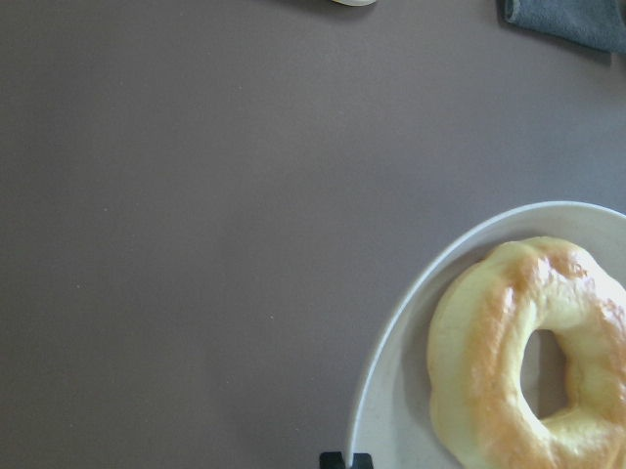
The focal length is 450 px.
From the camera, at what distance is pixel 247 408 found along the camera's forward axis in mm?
251

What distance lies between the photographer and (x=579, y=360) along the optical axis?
185 millimetres

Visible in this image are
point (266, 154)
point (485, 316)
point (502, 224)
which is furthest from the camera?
point (266, 154)

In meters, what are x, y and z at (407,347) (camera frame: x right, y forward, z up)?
(0.039, 0.189, -0.046)

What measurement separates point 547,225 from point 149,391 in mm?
211

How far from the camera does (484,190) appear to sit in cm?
33.0

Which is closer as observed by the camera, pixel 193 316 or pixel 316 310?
pixel 193 316

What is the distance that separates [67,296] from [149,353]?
5.1cm

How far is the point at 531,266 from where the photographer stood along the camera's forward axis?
175mm

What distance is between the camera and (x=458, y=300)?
175 mm

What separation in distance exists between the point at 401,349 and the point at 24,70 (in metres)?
0.249

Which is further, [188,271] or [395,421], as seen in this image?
[188,271]

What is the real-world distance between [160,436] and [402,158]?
225 millimetres

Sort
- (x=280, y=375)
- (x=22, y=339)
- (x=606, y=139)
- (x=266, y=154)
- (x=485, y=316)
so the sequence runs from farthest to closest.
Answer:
(x=606, y=139)
(x=266, y=154)
(x=280, y=375)
(x=22, y=339)
(x=485, y=316)

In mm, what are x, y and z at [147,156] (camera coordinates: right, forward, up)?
(-96, 262, 46)

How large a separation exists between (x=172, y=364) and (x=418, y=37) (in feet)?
0.929

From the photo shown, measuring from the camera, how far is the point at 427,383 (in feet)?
0.621

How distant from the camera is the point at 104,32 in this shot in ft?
0.882

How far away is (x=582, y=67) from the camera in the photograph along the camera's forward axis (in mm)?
387

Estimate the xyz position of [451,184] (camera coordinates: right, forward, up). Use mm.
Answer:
(98, 322, 38)

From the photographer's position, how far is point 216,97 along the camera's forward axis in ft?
0.925

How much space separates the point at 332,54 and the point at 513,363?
0.236 meters

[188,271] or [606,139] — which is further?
[606,139]
